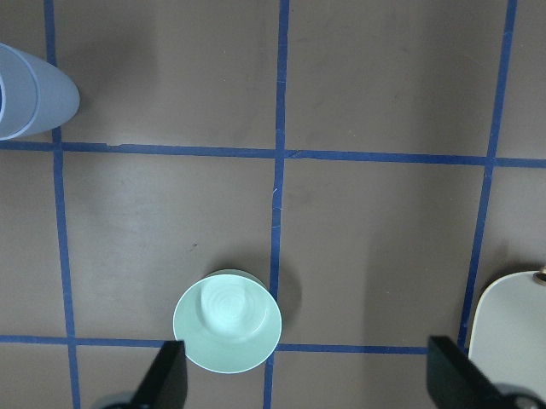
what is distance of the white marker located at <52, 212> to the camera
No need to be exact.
white marker not found

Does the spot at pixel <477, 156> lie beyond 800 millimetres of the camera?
nope

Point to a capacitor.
capacitor not visible

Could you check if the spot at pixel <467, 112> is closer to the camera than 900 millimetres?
yep

